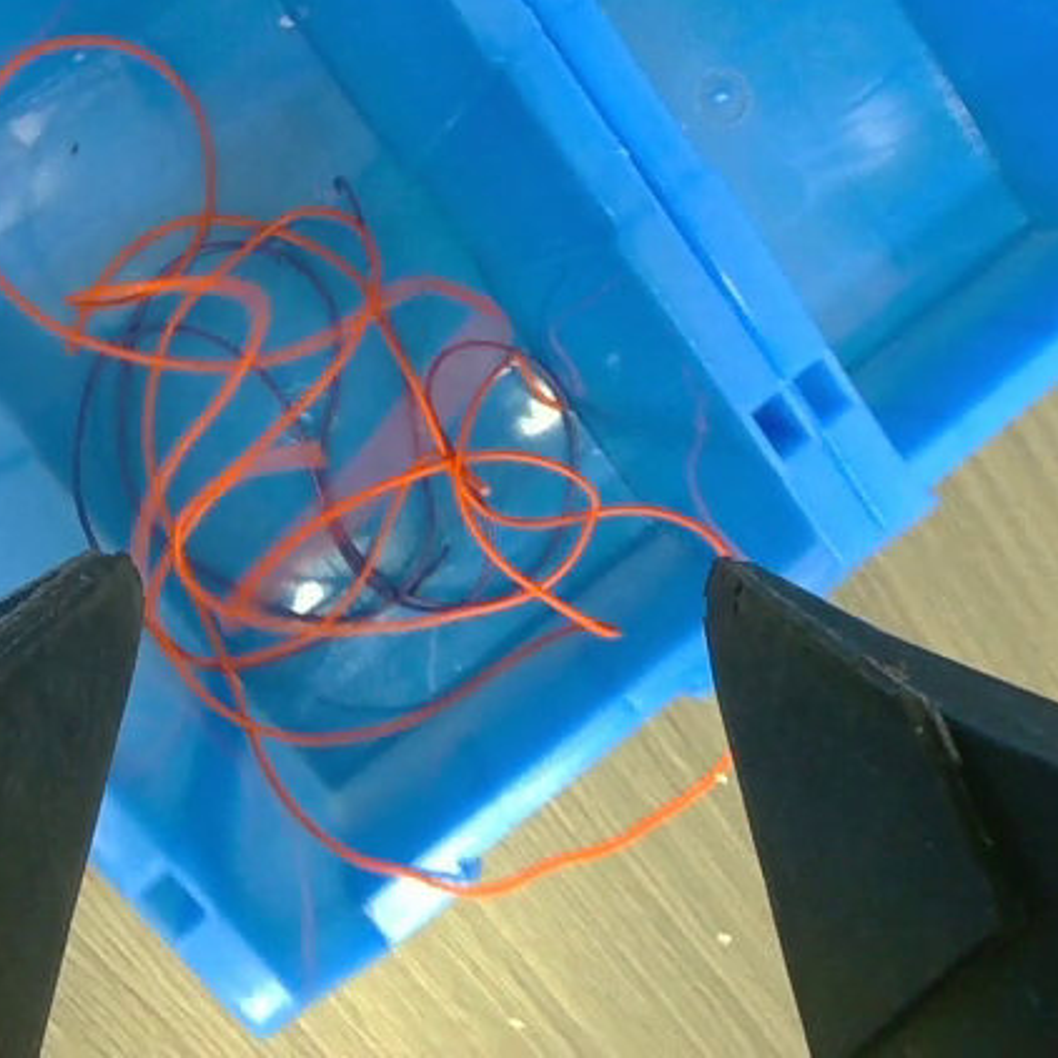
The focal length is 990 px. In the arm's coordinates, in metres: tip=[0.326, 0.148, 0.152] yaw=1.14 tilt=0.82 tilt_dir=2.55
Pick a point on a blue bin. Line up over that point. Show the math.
Blue bin: at (811, 156)
Going straight down, the gripper lands at: (345, 494)
Error right in the image ~ 0.139 m
Error up in the image ~ 0.098 m
Image right, in the arm's axes = (cos(yaw), sin(yaw)) = (cos(1.14), sin(1.14)) = (0.418, 0.909)
Image up, in the arm's axes = (-sin(yaw), cos(yaw)) = (-0.909, 0.418)
Move = error right * image right + error up * image up = 0.139 * (0.418, 0.909) + 0.098 * (-0.909, 0.418) = (-0.031, 0.167) m
New position = tip + move = (0.326, 0.148) + (-0.031, 0.167) = (0.295, 0.315) m
Length of the move = sqrt((-0.031)**2 + 0.167**2) = 0.170 m
Lined up to begin with (within 0.02 m)? 0.170 >= 0.02, so no
